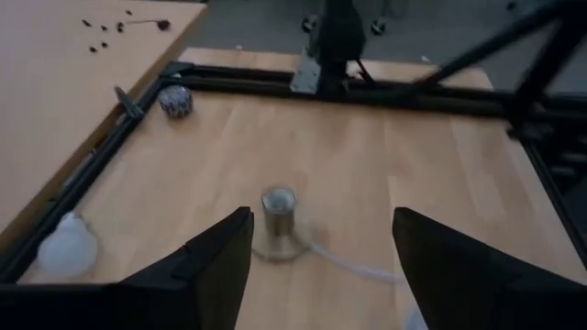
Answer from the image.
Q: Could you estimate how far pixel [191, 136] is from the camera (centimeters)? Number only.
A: 54.3
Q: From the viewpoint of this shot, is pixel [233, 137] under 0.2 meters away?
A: no
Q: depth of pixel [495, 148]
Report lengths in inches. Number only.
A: 21.2
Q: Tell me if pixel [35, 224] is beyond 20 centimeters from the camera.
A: yes
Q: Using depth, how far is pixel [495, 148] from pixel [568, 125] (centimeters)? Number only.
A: 16.0
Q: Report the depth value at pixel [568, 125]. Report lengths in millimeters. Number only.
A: 557
